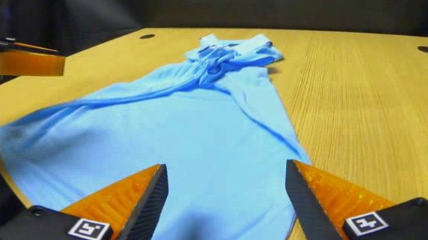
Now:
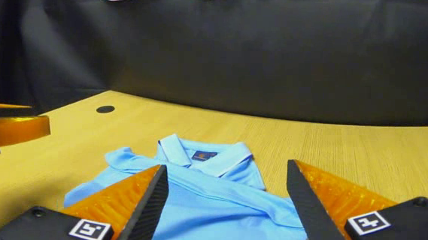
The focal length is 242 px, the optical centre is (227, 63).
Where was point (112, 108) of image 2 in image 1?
[152, 35]
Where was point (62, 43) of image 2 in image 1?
out of view
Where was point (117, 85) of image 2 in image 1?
[154, 20]
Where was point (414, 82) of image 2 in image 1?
out of view
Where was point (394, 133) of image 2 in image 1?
[381, 36]
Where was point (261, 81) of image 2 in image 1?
[273, 0]
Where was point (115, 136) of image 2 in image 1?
[163, 45]
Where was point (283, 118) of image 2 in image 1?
[292, 29]
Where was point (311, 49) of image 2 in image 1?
out of view
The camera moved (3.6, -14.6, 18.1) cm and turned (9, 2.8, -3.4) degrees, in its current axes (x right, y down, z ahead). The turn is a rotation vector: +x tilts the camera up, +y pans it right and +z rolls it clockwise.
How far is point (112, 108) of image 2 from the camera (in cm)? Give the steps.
Match in image 1: (152, 35)
Lens distortion: too large to triangulate
Depth ~ 61.1 cm
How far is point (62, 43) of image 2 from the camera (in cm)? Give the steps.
Match in image 1: out of view, so can't triangulate
Depth ~ 69.9 cm
